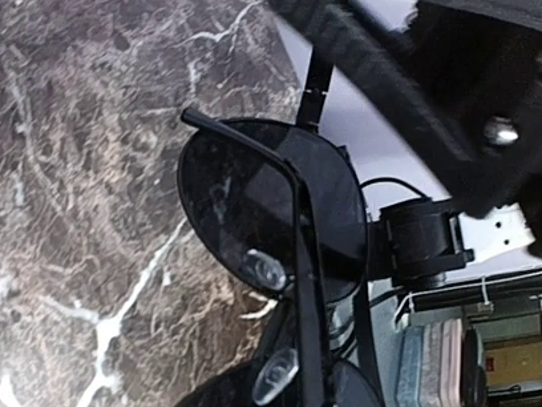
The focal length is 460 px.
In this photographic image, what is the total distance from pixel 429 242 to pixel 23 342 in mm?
349

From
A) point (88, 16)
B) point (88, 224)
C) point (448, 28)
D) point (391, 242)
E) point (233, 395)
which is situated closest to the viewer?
point (448, 28)

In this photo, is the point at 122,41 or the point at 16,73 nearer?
the point at 16,73

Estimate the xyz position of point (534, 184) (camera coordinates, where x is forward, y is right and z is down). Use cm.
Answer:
(10.5, 6.8, -0.6)

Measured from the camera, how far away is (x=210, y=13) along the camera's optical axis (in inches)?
15.14

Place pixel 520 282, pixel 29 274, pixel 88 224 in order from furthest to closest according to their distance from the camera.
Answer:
1. pixel 520 282
2. pixel 88 224
3. pixel 29 274

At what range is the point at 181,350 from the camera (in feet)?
0.865

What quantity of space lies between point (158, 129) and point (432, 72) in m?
0.223

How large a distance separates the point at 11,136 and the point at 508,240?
15.98 inches

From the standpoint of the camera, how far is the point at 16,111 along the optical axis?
0.636 ft

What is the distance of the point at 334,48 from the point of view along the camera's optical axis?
94mm

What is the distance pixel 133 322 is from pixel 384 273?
0.919ft

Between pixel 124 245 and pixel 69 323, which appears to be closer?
pixel 69 323

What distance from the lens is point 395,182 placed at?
66.1 centimetres

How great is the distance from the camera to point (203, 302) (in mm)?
294

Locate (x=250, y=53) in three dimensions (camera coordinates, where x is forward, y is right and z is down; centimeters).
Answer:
(43.8, -2.0, -14.9)

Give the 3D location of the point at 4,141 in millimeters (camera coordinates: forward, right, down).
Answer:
(185, -123, -30)

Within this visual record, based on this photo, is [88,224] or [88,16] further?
[88,16]

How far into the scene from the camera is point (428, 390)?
0.628m

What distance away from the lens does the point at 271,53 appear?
19.24 inches

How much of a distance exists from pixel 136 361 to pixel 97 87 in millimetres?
156

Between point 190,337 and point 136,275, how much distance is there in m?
0.058

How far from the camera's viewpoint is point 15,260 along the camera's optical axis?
17.9 centimetres
